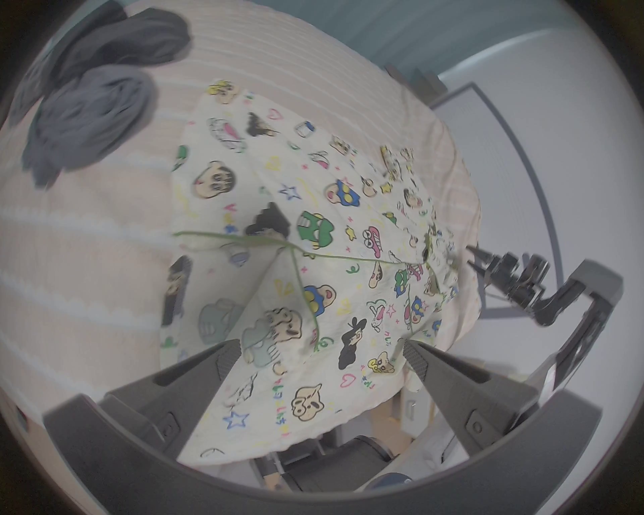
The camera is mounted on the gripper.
### how far the surface at (246,383) from the surface at (354,246)
Answer in centimeters.
20.3

### Are the camera and the surface at (354,318) separated by more than 40cm? Yes or no?
No.

### Tell me the distance from the viewpoint to the surface at (270,175). Answer in centimeters.
18.8

### Please tell me the depth of the surface at (343,306) as seen from the camera. Answer in centimeters.
21.2

### How far from the surface at (354,318) is the surface at (343,306) (centimeters)?
2.4

### What is the depth value of the surface at (354,246) (centimeters)?
23.4

### Is the surface at (399,113) or the surface at (246,383) the nearer one?
surface at (246,383)

### Find the distance between the surface at (254,164) and the camera. Answer in centimeters.
17.9

